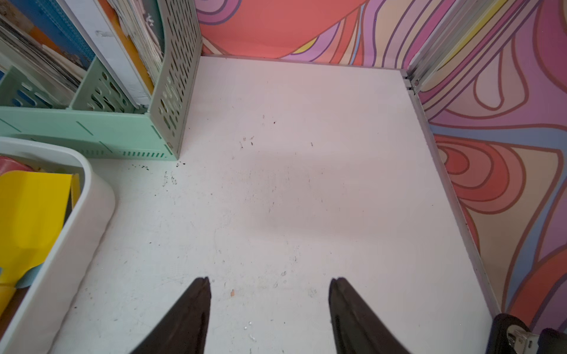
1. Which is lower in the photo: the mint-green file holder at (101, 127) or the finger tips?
The finger tips
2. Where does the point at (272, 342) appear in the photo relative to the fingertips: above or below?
Below
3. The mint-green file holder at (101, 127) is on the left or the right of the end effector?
Left
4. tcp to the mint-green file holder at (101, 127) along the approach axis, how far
6.5 in
